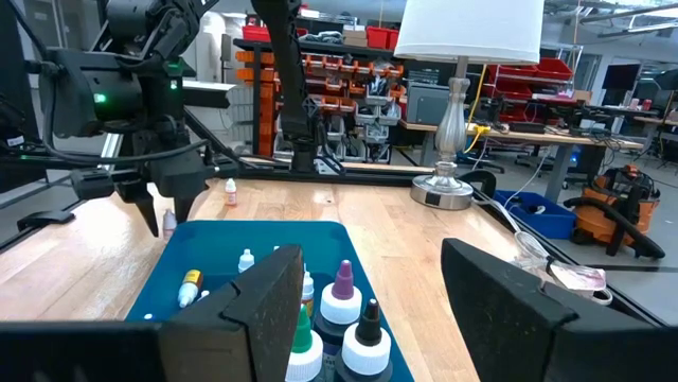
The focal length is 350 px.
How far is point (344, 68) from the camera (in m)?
2.15
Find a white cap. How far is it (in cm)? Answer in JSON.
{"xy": [366, 359], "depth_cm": 18.8}
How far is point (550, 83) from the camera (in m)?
3.35
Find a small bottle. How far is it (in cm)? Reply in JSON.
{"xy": [192, 284], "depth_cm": 35.4}
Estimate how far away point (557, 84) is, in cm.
336.9
